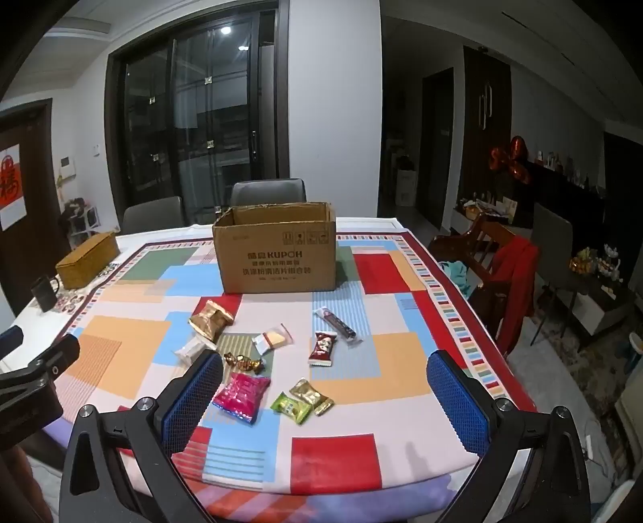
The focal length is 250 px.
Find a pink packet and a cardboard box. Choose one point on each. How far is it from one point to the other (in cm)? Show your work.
Pink packet: pixel (240, 398), depth ≈ 27.0 cm
Cardboard box: pixel (280, 248), depth ≈ 44.5 cm
Offset across the image ≈ 20.6 cm
Depth offset = 44.5 - 27.0 = 17.5 cm
Total distance = sqrt(offset across the image^2 + depth offset^2) = sqrt(20.6^2 + 17.5^2) = 27.0 cm
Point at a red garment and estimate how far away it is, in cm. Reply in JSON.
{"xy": [514, 262], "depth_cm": 60.9}
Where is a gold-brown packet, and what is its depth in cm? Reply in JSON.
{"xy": [302, 391], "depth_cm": 30.5}
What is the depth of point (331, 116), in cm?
131.3
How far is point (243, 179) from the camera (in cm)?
161.8
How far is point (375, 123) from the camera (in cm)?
133.9
